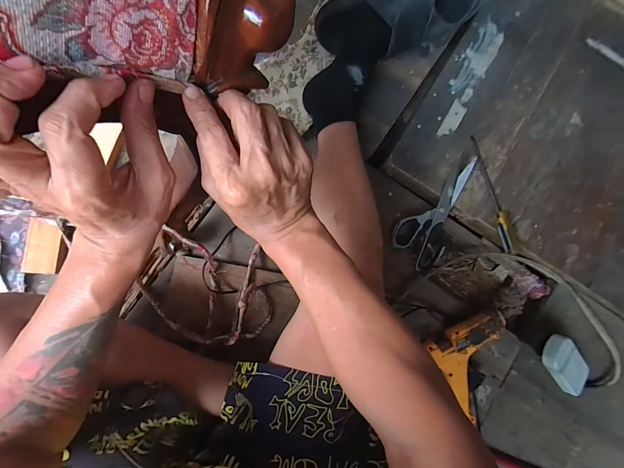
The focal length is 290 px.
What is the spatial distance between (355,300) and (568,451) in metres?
0.593

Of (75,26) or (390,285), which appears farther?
(390,285)

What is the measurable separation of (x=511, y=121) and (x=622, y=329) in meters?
0.448

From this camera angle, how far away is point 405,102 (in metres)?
0.582

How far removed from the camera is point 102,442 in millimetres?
319

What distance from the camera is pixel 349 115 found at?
0.492m

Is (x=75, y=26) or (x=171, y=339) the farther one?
(x=171, y=339)

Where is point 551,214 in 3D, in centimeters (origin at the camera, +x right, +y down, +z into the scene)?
(45.1, -3.7, 55.3)

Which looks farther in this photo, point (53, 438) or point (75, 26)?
point (53, 438)

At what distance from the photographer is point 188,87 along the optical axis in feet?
0.741

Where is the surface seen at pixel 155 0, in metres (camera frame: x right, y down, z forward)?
(-0.091, -0.135, 0.170)

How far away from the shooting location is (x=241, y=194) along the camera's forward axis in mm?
213

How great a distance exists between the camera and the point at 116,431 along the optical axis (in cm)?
33.0

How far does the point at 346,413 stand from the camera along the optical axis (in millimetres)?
286

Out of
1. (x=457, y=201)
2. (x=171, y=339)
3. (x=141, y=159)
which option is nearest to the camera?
(x=141, y=159)

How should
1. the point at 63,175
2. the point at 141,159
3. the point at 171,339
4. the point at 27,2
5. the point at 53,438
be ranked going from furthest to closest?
the point at 171,339, the point at 53,438, the point at 141,159, the point at 63,175, the point at 27,2

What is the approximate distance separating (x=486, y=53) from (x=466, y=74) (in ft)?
0.204

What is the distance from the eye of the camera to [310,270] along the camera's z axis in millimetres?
263

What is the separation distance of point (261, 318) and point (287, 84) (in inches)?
17.16

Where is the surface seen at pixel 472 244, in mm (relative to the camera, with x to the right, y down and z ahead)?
(314, 20, 572)

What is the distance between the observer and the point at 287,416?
1.000 ft

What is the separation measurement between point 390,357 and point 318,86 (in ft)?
1.460

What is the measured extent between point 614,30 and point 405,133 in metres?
0.516
